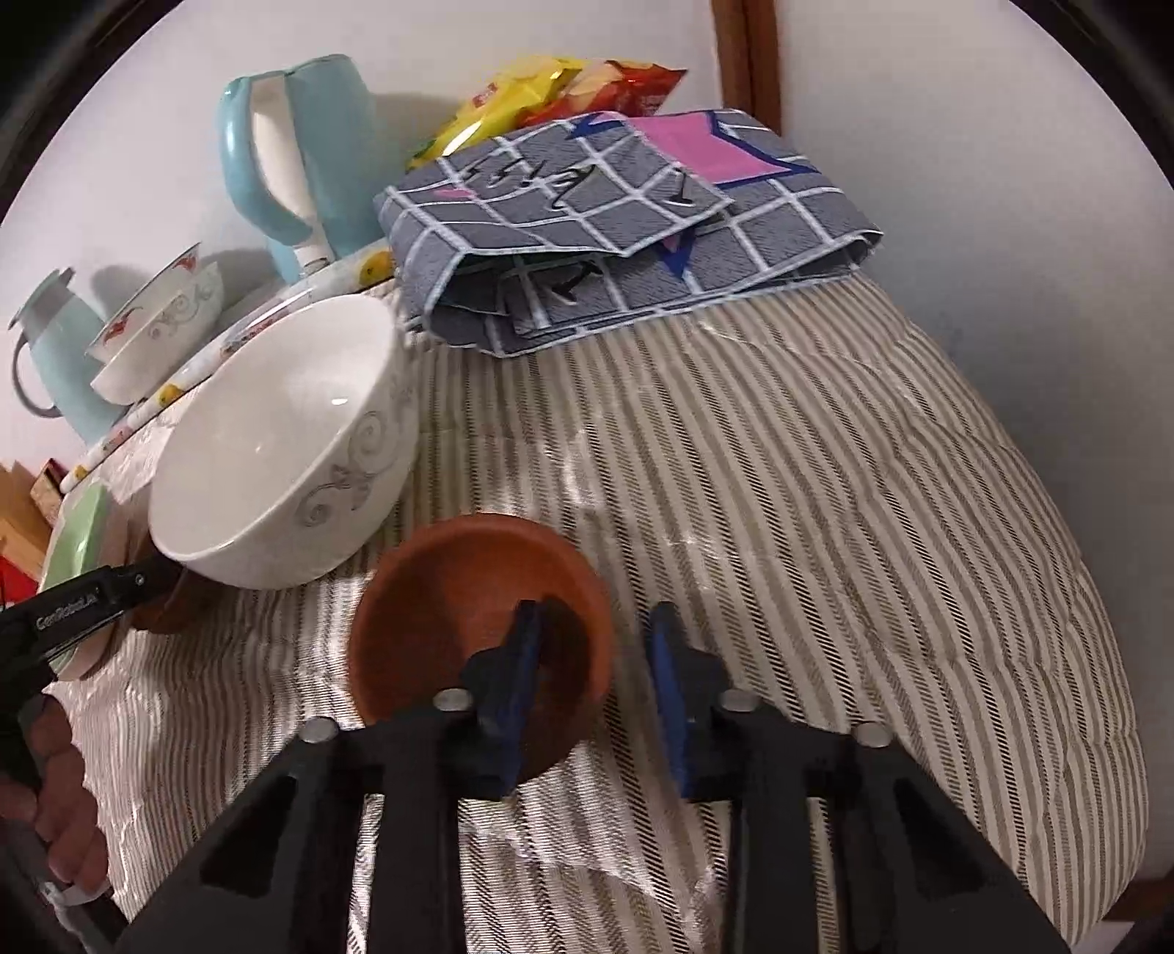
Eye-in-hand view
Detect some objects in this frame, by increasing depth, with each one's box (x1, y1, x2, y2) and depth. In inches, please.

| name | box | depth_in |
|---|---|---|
| brown bowl | [348, 514, 614, 781] | 4.7 |
| large white bowl | [149, 295, 418, 589] | 6.5 |
| gray checkered cloth | [377, 110, 880, 356] | 6.6 |

